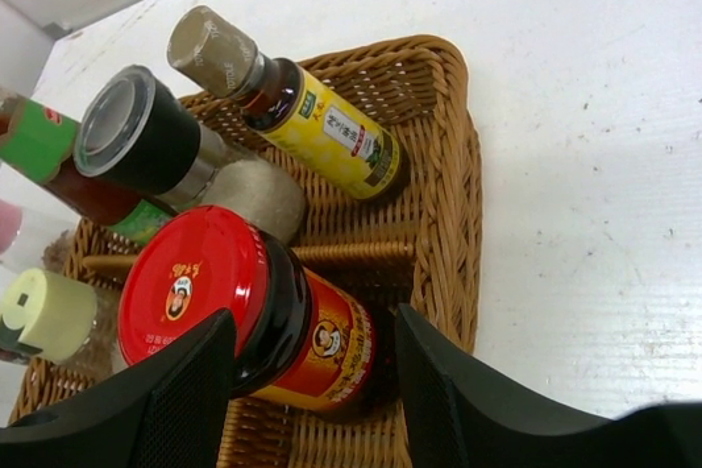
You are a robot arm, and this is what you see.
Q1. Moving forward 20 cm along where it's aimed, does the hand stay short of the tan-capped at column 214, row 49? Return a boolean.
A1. False

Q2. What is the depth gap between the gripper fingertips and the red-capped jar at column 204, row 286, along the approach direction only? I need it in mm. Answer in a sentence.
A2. Ignoring sideways offset, the red-capped jar at column 204, row 286 is ahead of the fingertips along the approach axis by 22 mm.

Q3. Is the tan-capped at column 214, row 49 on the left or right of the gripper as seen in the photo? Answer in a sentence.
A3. To grasp the tan-capped at column 214, row 49, the jaws have to slide left.

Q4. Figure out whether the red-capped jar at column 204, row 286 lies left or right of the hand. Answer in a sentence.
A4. Relative to the gripper, the red-capped jar at column 204, row 286 is on the left.

